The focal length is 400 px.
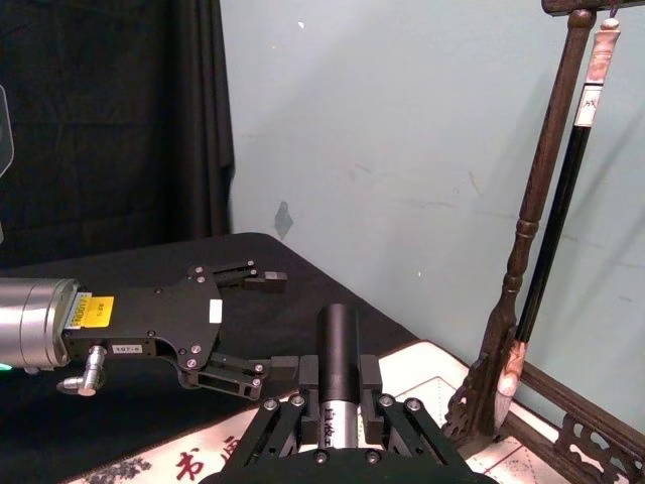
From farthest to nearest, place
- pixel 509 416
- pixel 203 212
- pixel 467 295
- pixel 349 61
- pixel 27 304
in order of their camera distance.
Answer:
pixel 203 212 → pixel 349 61 → pixel 467 295 → pixel 509 416 → pixel 27 304

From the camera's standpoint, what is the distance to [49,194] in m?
0.78

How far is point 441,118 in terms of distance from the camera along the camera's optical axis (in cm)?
43.8

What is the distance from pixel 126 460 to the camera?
302mm

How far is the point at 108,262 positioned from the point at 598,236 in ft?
2.17

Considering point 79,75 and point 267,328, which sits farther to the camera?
point 79,75

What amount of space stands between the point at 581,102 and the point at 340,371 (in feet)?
0.63

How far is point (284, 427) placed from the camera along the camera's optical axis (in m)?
0.13

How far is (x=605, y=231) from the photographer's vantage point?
32.7 cm

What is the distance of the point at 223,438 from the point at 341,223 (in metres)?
0.36

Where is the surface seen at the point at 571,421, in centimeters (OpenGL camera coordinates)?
(16.3, -11.8, -25.7)

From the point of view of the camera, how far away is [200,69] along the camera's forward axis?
2.681 feet

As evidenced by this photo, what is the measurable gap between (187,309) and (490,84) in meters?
0.35

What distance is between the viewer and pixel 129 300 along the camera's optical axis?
0.28 metres

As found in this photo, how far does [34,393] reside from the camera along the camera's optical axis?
1.164 ft

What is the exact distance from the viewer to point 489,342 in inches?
11.78

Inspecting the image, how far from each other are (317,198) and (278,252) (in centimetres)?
11.1

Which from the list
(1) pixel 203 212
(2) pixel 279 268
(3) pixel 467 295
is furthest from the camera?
(1) pixel 203 212

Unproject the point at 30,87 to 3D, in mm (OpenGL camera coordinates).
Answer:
(-530, 283, -709)

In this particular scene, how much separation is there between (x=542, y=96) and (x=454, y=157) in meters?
0.11

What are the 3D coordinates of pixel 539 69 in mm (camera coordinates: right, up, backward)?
(192, 155, -348)

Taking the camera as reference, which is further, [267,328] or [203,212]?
[203,212]

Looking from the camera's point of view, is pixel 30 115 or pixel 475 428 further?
pixel 30 115
